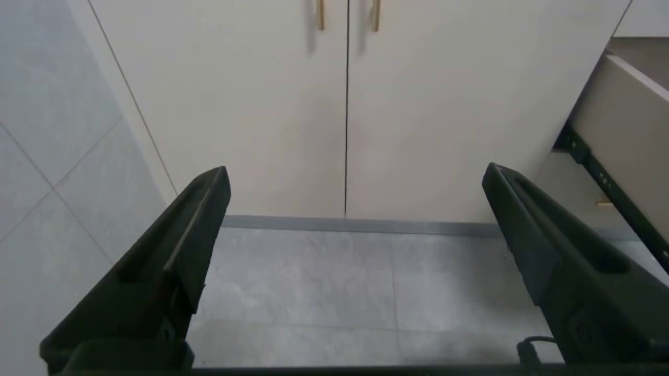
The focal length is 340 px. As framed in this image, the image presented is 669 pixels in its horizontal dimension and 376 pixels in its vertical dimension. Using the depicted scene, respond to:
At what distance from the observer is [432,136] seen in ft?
2.198

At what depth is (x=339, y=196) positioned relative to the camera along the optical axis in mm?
795

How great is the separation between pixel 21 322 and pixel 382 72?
664 mm

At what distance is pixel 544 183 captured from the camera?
0.747 meters

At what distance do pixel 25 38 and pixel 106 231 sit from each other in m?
0.330

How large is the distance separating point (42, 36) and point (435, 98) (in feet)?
2.055

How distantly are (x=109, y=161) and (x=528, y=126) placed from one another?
0.801m

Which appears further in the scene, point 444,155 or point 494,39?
point 444,155

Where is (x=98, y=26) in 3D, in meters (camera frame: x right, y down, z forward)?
(-0.386, -0.280, 0.545)

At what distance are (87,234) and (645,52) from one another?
0.999 meters

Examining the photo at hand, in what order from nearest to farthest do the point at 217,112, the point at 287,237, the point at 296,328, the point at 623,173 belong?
the point at 623,173, the point at 217,112, the point at 296,328, the point at 287,237

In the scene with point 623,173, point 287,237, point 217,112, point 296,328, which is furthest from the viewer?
point 287,237

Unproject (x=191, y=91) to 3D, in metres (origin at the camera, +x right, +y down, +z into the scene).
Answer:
(-0.261, -0.194, 0.619)

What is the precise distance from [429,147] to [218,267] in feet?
1.936

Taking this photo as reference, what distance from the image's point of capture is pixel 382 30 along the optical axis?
537mm

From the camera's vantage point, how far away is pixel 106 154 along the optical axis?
2.020ft

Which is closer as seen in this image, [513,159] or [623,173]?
[623,173]

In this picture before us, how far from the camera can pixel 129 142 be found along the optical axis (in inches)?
26.65

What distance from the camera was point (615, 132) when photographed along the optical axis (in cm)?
51.7

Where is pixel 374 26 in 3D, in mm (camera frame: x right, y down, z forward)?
(63, -258, 510)

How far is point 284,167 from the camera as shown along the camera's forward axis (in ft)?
2.424

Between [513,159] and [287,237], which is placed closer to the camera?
[513,159]

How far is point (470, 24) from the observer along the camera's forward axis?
52.4 centimetres
